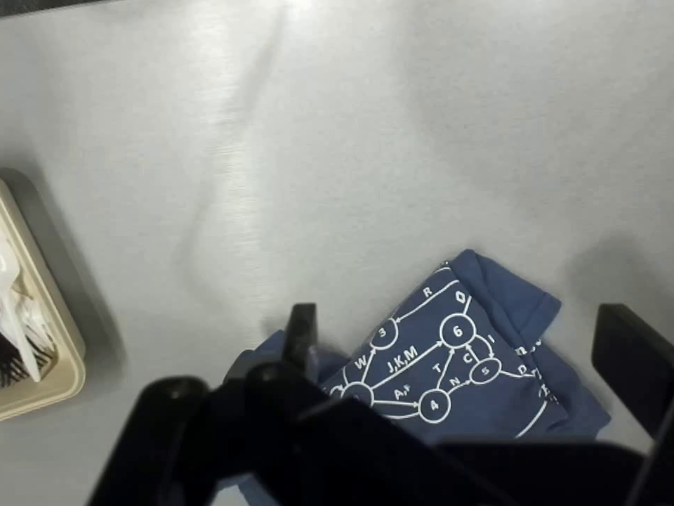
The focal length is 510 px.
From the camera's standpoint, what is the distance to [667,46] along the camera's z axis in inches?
14.61

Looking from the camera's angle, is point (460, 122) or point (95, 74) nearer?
point (460, 122)

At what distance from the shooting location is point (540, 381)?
423 millimetres

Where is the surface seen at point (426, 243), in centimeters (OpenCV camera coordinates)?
(7.5, -0.8, 42.7)

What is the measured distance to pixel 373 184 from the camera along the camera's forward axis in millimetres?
422

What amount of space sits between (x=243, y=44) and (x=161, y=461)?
1.258ft

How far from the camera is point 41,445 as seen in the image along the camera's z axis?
52.8 centimetres

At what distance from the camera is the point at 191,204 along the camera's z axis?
44.7 centimetres

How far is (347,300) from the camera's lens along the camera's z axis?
1.468ft

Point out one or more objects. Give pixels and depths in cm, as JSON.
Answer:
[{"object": "beige tray", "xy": [43, 386], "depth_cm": 46.9}]

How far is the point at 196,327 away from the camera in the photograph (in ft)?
1.55

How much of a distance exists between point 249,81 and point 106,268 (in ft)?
0.69

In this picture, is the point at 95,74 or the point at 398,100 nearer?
the point at 398,100

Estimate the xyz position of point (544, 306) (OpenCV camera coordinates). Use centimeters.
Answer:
(16.9, 4.3, 41.4)

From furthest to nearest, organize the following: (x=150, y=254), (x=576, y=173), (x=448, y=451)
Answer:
1. (x=150, y=254)
2. (x=576, y=173)
3. (x=448, y=451)

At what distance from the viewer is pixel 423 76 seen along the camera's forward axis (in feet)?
1.31

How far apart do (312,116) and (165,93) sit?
0.12 m

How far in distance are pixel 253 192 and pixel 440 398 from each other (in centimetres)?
22.9
